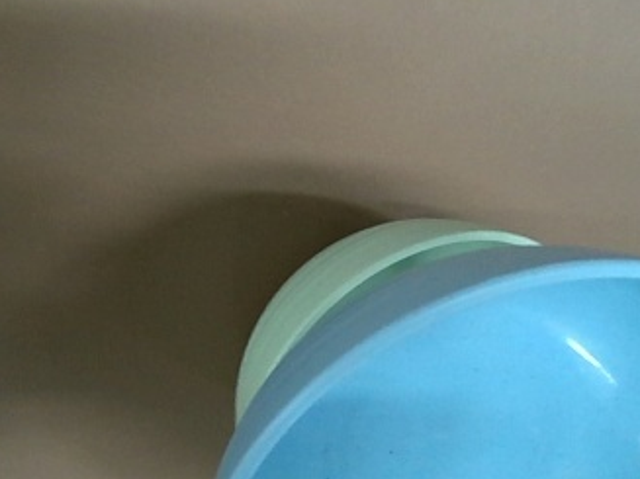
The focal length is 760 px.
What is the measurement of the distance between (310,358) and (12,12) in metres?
0.138

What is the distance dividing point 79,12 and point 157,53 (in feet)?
0.085

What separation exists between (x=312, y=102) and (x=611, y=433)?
0.137m

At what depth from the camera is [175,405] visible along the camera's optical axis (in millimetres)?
287

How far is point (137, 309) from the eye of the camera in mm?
262

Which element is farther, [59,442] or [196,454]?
[196,454]

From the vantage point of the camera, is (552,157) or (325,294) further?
(552,157)

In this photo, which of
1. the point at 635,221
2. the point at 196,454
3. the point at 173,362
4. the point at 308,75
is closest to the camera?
the point at 308,75

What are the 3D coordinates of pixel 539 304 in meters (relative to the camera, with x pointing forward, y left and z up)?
(0.196, -0.055, -0.016)

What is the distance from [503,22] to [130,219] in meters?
0.150

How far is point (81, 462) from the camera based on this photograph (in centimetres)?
27.8

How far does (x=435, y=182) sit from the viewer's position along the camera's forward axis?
0.296 m

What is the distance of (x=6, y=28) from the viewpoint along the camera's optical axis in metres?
0.208

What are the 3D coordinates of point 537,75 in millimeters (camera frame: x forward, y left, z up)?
(296, -81, 62)

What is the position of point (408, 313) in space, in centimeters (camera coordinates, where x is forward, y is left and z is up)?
(12.9, -1.5, -1.3)

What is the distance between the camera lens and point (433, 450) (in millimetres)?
199

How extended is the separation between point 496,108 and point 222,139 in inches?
4.29

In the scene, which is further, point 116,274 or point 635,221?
point 635,221

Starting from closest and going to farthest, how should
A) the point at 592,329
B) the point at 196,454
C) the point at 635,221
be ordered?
the point at 592,329, the point at 196,454, the point at 635,221

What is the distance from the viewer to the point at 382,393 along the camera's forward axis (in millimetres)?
189

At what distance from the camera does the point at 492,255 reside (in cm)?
14.6

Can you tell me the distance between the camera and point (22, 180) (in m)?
0.226

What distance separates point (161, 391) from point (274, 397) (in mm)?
157
